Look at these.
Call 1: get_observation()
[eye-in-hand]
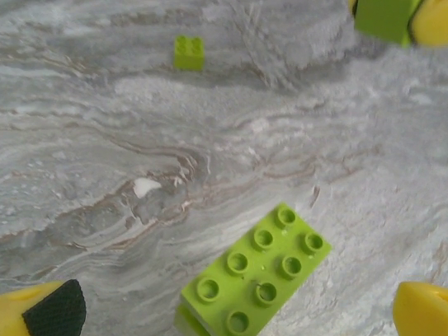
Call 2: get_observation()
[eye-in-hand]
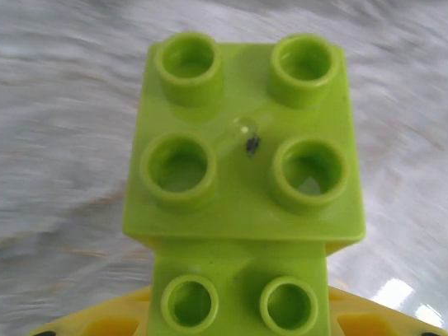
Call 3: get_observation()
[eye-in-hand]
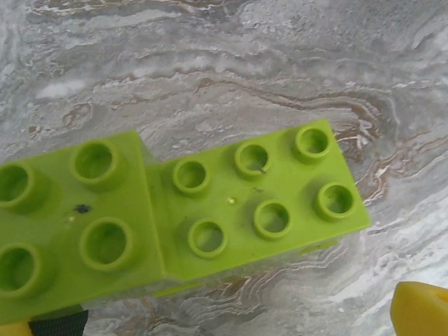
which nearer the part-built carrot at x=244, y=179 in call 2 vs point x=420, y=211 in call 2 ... the part-built carrot at x=244, y=179 in call 2
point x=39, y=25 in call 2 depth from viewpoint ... 0.223m
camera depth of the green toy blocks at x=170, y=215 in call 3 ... 0.074m
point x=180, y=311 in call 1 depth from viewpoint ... 0.143m
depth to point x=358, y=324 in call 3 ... 0.163m
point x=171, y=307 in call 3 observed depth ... 0.171m
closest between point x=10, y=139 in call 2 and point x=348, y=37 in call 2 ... point x=10, y=139 in call 2
